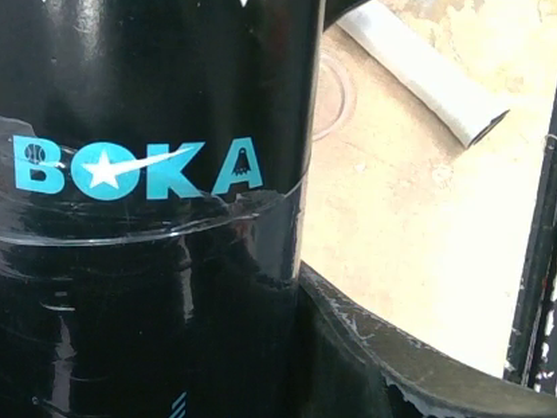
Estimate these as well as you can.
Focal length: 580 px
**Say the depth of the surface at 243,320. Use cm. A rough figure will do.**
About 9 centimetres.

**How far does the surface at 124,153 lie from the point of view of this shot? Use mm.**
It's about 76 millimetres away.

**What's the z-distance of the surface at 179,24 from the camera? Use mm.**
About 73 millimetres.

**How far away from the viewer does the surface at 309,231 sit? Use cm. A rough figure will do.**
Maybe 34 centimetres.

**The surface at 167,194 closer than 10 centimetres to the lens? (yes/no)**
Yes

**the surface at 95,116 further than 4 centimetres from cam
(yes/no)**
Yes

